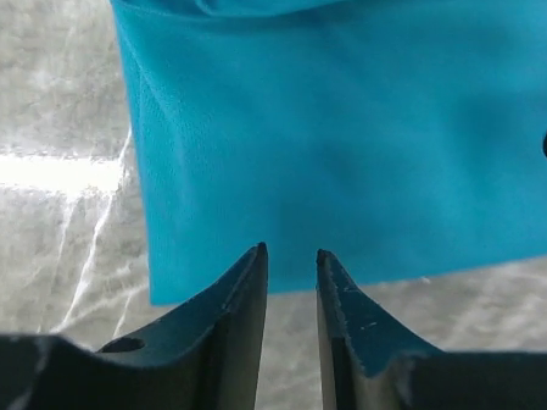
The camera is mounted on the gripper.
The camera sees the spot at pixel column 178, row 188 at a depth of 16.8 cm.
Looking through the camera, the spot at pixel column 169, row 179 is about 16.7 cm away.
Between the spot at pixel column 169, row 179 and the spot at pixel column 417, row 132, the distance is 9.2 cm.
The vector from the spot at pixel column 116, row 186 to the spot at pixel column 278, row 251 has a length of 6.7 cm.
